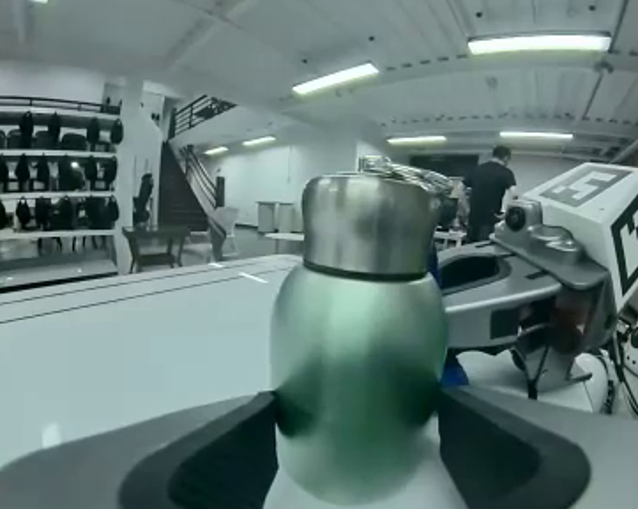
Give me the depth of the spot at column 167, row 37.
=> 2.36 meters
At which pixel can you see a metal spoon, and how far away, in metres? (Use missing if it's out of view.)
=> missing
